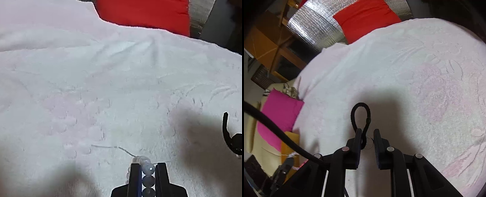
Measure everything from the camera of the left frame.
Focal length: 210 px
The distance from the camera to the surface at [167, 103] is 0.334 m.
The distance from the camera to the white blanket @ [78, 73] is 0.359 m.
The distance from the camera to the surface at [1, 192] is 0.168 m.
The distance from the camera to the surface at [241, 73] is 0.542 m.
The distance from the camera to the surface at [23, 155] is 0.210 m.
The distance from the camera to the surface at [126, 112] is 0.301 m.
